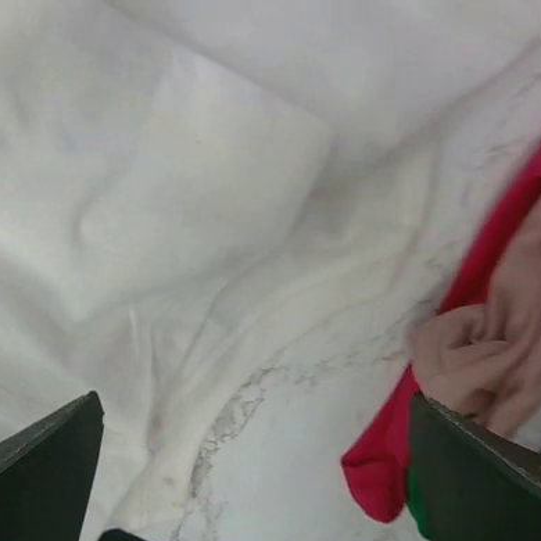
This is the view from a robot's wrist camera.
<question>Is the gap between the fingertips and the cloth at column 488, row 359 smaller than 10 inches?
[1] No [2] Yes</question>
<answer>[2] Yes</answer>
